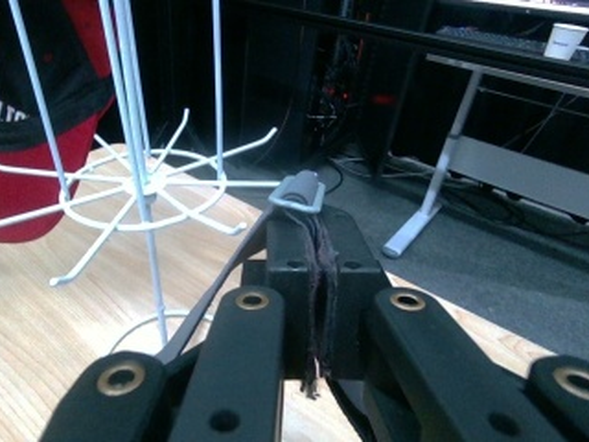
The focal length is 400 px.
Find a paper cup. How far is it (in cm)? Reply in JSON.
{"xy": [565, 37], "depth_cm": 96.6}
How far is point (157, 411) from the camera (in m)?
0.05
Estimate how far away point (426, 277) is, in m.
1.42
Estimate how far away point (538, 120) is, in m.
1.54
